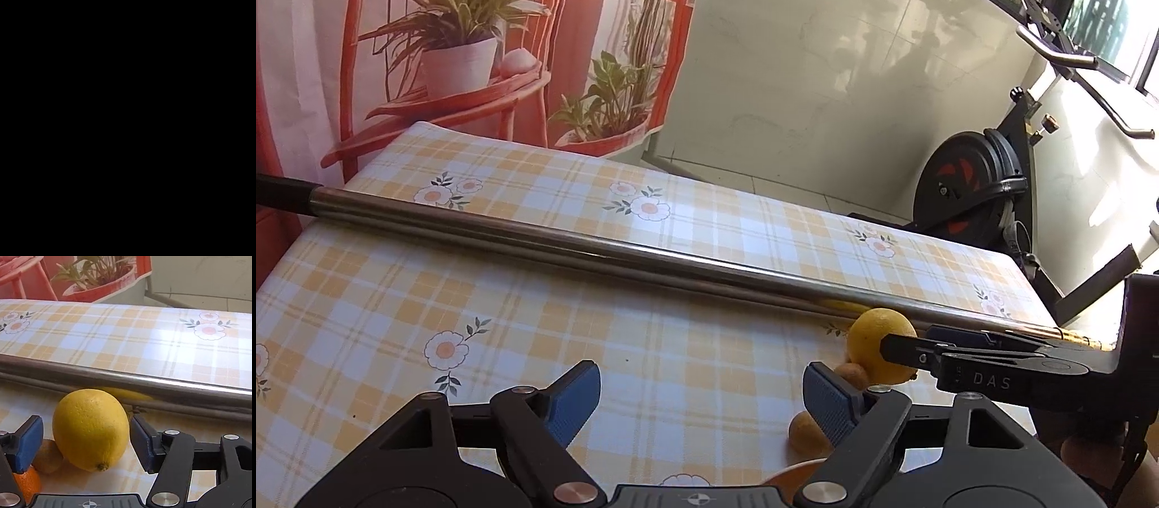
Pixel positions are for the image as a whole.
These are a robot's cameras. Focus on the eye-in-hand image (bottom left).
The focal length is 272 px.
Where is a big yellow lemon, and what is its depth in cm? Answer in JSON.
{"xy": [91, 429], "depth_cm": 17.6}
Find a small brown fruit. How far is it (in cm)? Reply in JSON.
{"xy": [46, 455], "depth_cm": 19.0}
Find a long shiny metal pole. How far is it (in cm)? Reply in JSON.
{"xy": [208, 389], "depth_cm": 19.9}
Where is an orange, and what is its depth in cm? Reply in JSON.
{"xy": [28, 482], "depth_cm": 17.2}
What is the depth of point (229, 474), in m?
0.061
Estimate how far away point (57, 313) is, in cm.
40.3
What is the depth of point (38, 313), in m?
0.417
